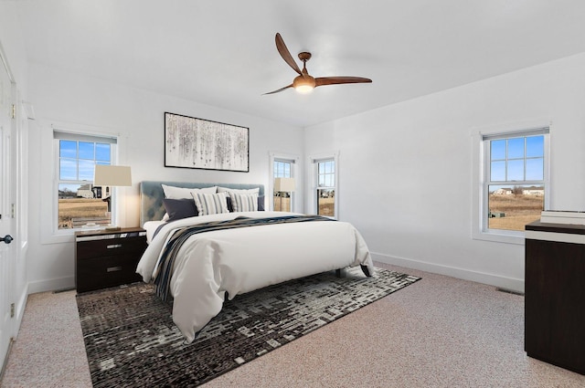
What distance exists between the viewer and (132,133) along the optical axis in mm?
3996

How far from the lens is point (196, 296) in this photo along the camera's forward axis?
220 centimetres

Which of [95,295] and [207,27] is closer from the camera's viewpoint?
[207,27]

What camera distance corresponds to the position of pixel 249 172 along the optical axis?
5.29 meters

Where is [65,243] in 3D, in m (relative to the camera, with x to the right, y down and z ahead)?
(-2.72, 0.59, 3.48)

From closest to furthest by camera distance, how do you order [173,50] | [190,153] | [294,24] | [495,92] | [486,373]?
1. [486,373]
2. [294,24]
3. [173,50]
4. [495,92]
5. [190,153]

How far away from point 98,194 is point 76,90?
131cm

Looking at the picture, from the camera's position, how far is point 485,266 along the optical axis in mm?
3670

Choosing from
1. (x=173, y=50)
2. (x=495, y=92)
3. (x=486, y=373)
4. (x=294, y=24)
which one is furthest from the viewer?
(x=495, y=92)

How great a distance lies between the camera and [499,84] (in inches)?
140

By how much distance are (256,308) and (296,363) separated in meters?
0.96

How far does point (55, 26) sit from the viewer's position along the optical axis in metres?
2.59

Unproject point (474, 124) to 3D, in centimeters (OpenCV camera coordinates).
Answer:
(236, -90, 377)

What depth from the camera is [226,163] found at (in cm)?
495

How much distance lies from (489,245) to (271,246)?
2815 mm

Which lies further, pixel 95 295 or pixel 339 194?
pixel 339 194

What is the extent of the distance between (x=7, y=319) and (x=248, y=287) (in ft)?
5.46

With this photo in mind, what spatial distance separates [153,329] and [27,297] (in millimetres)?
1843

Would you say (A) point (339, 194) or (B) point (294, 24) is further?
(A) point (339, 194)

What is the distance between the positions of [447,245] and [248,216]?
9.07 feet

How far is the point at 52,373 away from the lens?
1.78 m

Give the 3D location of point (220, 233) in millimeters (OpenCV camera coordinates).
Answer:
(-634, 347, 2572)

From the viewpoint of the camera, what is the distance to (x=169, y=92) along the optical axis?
421 centimetres
